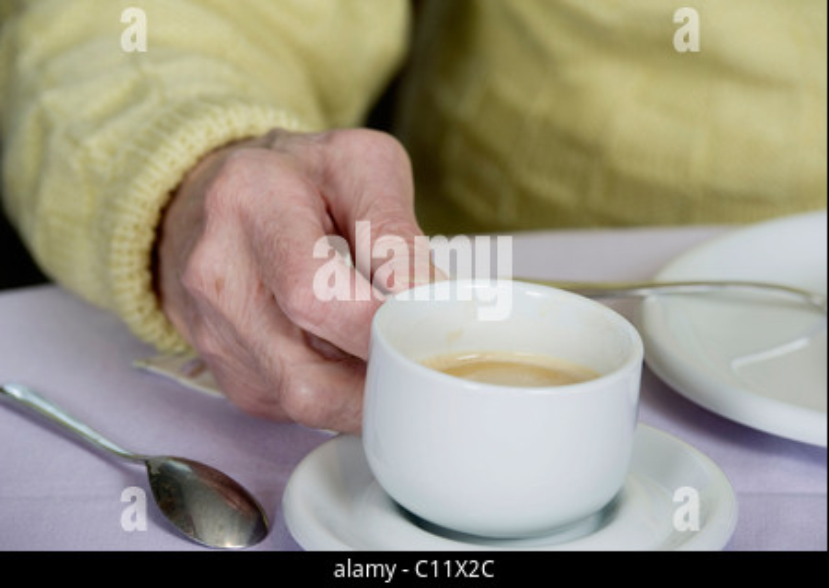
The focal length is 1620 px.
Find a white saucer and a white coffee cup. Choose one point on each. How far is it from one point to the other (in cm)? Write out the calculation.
White saucer: at (621, 526), depth ≈ 51.8 cm
White coffee cup: at (500, 424), depth ≈ 48.2 cm
Offset across the image ≈ 5.4 cm
Depth offset = 51.8 - 48.2 = 3.6 cm
Straight-line distance = sqrt(offset across the image^2 + depth offset^2) = sqrt(5.4^2 + 3.6^2) = 6.5 cm
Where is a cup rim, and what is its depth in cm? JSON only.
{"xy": [502, 388], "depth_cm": 47.9}
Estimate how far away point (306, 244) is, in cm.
59.5
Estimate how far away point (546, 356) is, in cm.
54.6
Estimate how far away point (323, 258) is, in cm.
59.1
